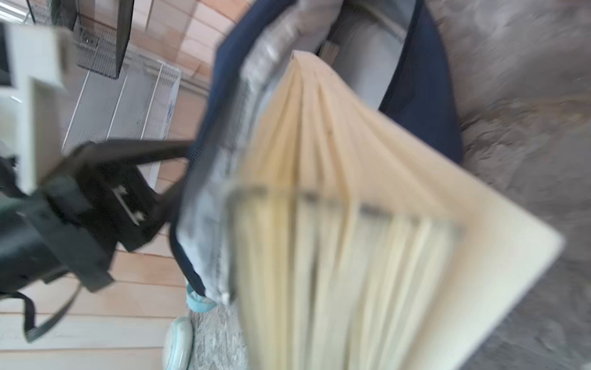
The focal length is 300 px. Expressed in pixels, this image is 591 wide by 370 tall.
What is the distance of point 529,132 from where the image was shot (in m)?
0.171

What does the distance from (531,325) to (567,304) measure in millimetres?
19

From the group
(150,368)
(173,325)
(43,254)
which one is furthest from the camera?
(150,368)

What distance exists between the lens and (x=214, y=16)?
2.152ft

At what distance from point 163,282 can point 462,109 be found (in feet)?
2.596

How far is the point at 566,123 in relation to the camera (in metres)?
0.156

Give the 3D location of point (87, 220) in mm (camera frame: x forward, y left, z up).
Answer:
(178, 119, -19)

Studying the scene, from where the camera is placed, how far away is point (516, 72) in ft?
0.602

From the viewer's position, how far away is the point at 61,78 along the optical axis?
0.175 m

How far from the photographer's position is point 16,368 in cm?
63.8

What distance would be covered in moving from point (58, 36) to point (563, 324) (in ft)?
0.962

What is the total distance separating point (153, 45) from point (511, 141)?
2.766 feet

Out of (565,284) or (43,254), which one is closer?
(565,284)

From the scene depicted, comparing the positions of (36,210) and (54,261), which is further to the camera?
(54,261)

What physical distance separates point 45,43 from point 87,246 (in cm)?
10.6

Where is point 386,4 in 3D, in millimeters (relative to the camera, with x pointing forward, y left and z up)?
(236, -73, 135)

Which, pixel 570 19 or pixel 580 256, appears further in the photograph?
pixel 570 19

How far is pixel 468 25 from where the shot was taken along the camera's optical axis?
0.221 m

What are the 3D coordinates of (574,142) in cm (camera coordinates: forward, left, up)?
(15.2, -14.4, 2.1)

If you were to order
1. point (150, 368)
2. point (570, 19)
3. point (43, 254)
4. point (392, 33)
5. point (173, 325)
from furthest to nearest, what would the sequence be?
point (150, 368) → point (173, 325) → point (392, 33) → point (43, 254) → point (570, 19)

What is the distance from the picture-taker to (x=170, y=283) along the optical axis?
80.2cm

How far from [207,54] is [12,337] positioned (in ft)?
2.336

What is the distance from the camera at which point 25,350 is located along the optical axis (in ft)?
2.125
